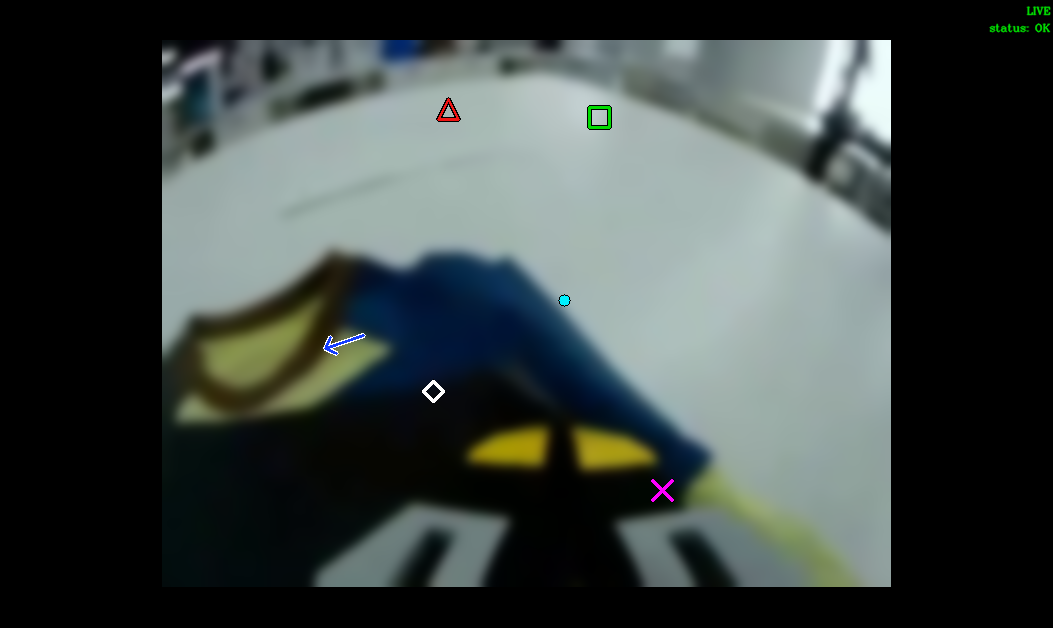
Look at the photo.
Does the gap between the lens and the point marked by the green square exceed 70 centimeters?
no

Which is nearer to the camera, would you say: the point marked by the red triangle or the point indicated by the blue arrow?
the point indicated by the blue arrow

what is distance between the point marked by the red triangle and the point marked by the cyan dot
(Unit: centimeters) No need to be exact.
50 centimeters

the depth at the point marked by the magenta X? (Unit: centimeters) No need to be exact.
7 centimeters

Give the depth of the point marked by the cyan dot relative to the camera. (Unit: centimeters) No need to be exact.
19 centimeters

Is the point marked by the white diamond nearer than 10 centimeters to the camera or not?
no

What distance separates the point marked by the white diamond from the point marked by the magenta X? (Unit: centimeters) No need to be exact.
10 centimeters

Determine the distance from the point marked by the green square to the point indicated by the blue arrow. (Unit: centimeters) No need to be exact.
54 centimeters

